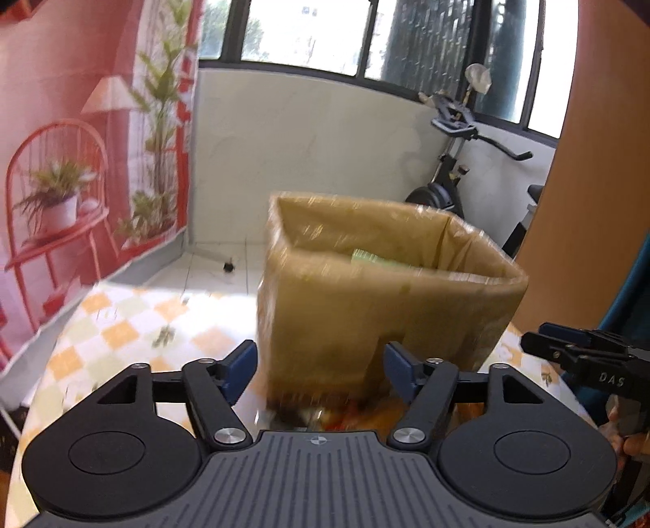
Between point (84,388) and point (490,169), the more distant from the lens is point (490,169).
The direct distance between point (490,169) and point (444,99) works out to 0.4 metres.
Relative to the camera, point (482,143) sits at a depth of 1.4 metres.
